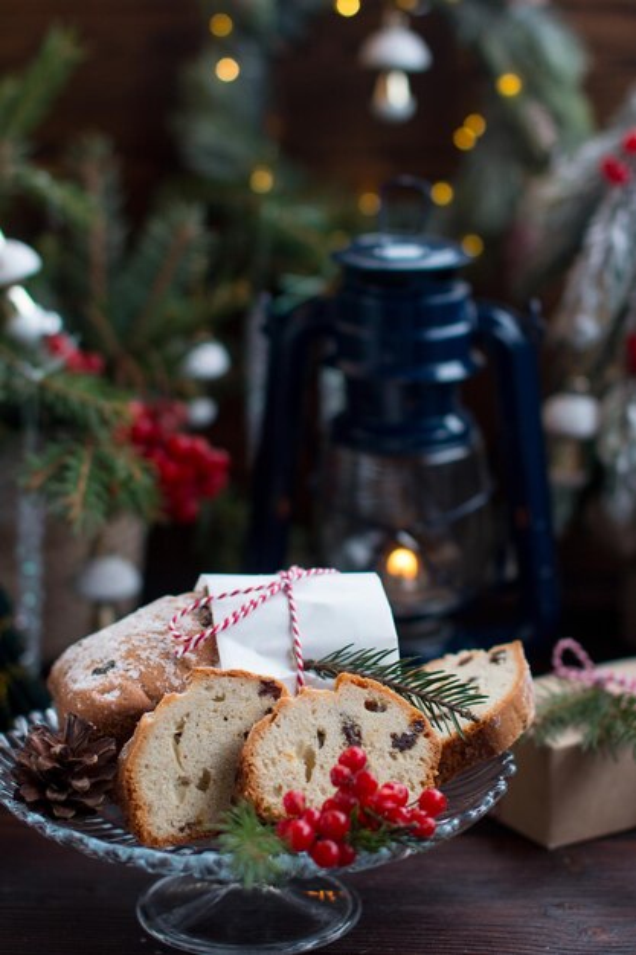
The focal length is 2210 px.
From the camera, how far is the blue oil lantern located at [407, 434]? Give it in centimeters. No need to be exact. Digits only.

126

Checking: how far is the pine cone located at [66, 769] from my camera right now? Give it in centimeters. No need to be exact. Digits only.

96

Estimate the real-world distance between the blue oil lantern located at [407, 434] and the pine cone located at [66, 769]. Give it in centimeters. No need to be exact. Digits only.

37

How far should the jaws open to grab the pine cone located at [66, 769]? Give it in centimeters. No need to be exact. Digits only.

5

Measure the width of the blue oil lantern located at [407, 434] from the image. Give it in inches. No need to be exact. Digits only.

7

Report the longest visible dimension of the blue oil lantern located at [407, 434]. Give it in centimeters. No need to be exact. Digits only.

26

